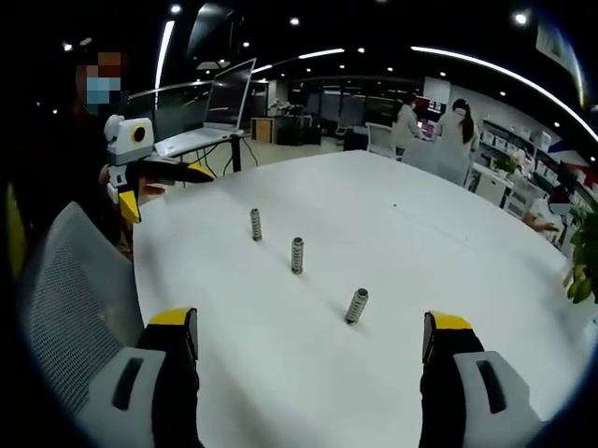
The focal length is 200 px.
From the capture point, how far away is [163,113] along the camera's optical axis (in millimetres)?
3614

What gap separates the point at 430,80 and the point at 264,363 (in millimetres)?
6566

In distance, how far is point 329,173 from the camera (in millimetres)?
686

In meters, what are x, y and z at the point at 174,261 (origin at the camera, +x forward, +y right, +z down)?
(0.280, -0.226, 0.057)

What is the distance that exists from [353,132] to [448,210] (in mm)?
4394

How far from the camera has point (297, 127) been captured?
15.221 feet

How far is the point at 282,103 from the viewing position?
15.317 ft

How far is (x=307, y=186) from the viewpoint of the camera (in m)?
0.573

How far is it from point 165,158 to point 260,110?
5.784 meters

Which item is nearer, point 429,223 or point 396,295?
point 396,295

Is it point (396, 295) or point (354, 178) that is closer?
point (396, 295)

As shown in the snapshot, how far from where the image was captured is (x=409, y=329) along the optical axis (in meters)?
0.208

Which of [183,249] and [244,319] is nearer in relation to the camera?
[244,319]

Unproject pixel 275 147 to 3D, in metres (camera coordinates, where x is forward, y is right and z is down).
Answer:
(4.466, -0.763, -1.949)

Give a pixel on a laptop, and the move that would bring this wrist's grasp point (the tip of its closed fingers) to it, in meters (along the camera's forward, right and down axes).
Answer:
[220,106], offset (0.449, -0.322, -0.508)

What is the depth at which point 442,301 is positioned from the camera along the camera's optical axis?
241mm

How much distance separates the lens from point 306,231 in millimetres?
379

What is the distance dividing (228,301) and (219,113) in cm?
66.5

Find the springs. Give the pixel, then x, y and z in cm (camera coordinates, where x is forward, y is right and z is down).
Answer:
[297, 255], at (26.6, -1.2, 3.6)
